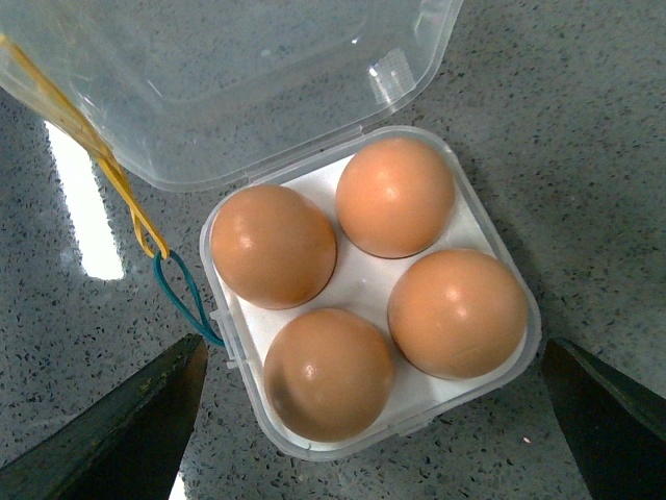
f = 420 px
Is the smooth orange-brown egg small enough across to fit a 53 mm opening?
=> yep
